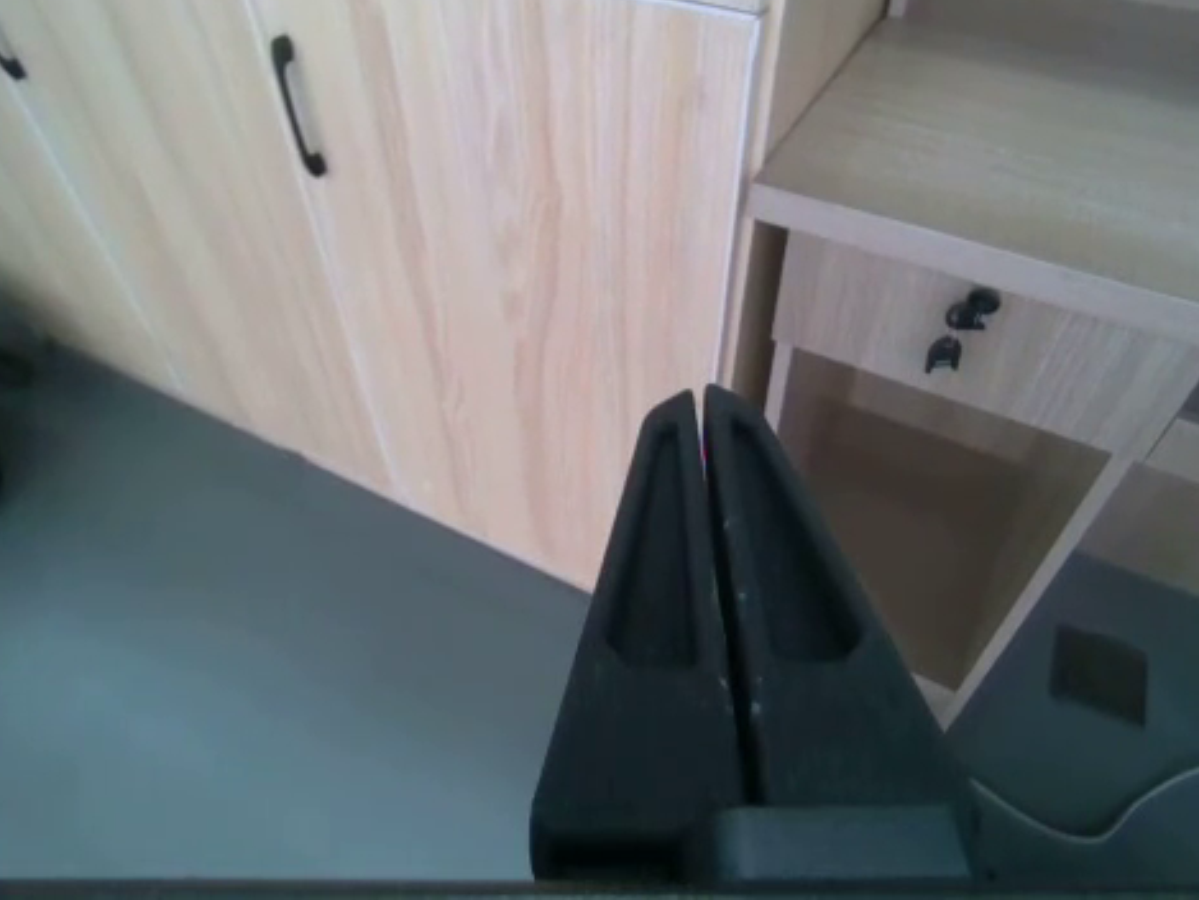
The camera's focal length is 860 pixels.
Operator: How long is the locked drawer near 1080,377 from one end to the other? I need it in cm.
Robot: 25.4 cm
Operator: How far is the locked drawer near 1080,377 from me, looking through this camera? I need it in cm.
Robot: 54.1 cm
